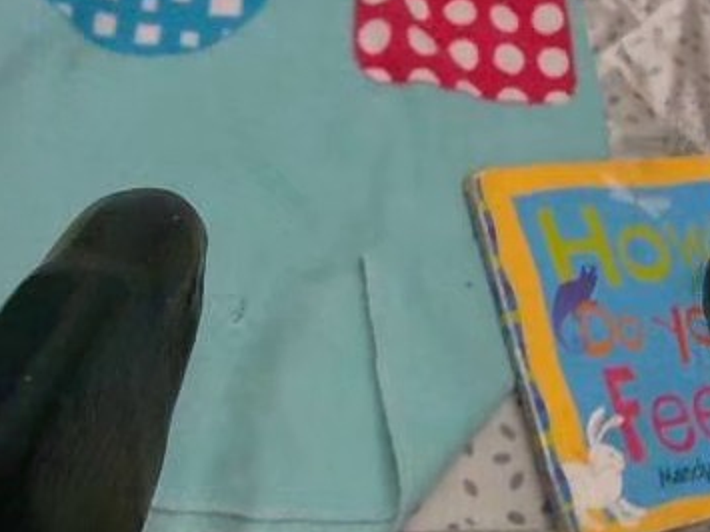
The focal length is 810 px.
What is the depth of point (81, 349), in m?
0.066
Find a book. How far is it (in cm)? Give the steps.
Location: (637, 339)
Edges: (598, 165), (694, 524)
Size in pixels = sqrt((694 - 598)^2 + (524 - 165)^2) = 372 px
True size: about 18.8 cm
Distance = focal length * true size / size in pixels = 810 * 18.8 / 372 = 40.9 cm
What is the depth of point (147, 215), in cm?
9.2
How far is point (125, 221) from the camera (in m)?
0.089
